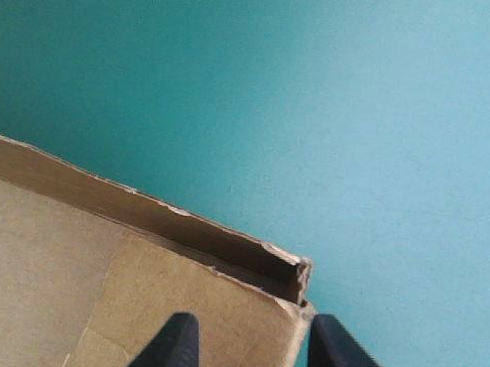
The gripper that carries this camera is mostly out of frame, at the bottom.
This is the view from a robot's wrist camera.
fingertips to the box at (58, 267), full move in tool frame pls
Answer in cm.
10.8 centimetres left, 5.2 centimetres down, 15.0 centimetres forward
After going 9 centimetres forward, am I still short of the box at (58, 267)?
Yes
